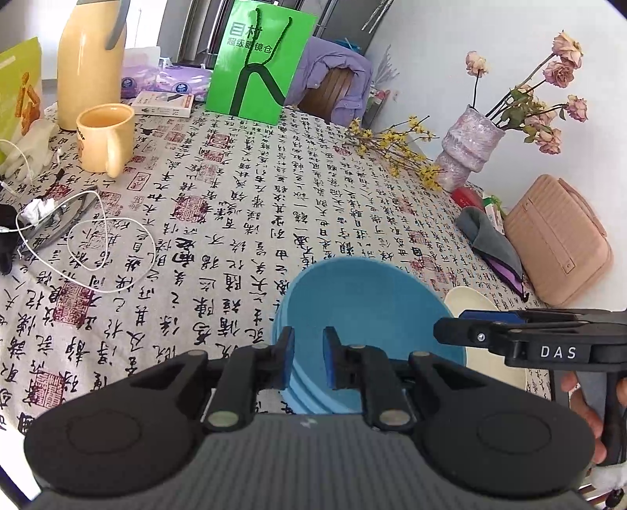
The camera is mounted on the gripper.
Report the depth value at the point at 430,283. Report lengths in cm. Around 43.3 centimeters.
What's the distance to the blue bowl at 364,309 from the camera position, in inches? Around 9.8 inches.
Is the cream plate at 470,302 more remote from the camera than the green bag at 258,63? No.
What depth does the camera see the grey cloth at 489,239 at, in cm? Around 53.7 centimeters.
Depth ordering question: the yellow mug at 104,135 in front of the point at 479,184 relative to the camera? Yes.
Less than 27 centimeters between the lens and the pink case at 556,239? No.
